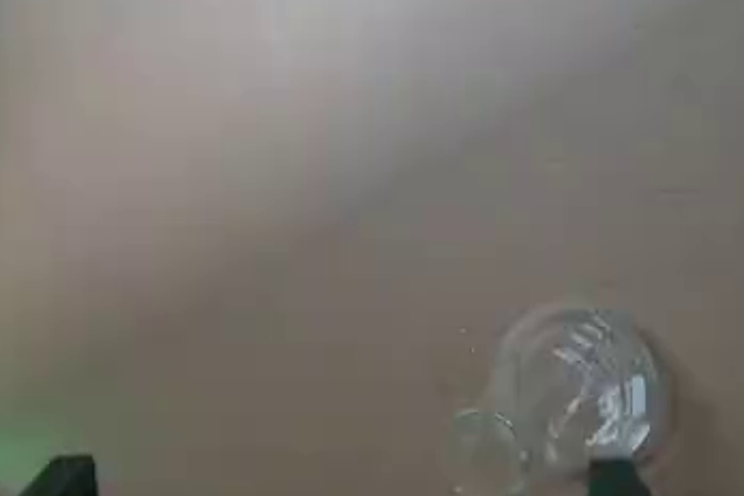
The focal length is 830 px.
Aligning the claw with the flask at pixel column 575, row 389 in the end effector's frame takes 10.3 cm to the right and 9.1 cm down.
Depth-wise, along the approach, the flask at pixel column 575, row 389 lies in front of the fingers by 27.3 cm.
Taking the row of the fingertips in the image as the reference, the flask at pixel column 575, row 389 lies above it.
